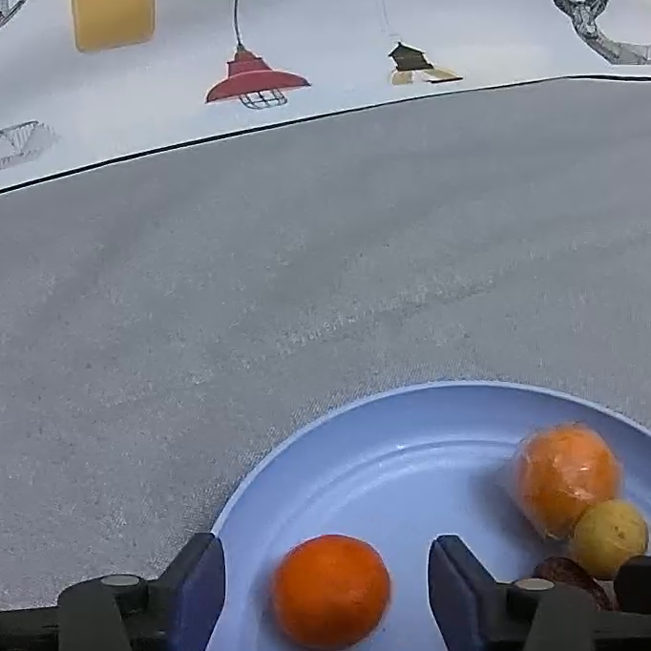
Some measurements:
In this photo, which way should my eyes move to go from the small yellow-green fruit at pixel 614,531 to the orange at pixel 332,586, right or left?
left

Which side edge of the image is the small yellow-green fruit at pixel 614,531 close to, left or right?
right

